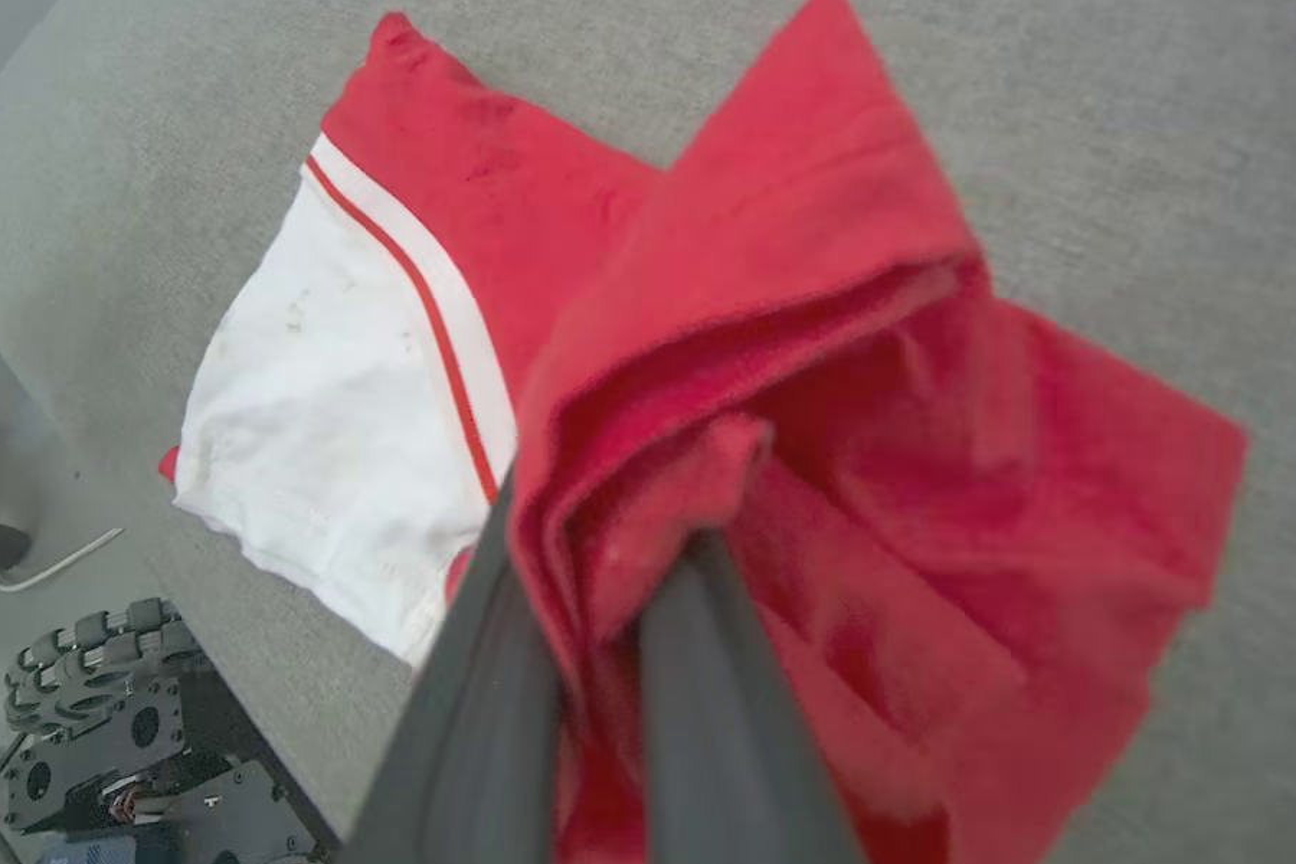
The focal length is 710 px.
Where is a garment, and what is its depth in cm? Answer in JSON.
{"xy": [982, 591], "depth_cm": 13.2}
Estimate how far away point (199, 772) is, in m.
0.468
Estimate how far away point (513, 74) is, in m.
0.256
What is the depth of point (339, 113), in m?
0.240
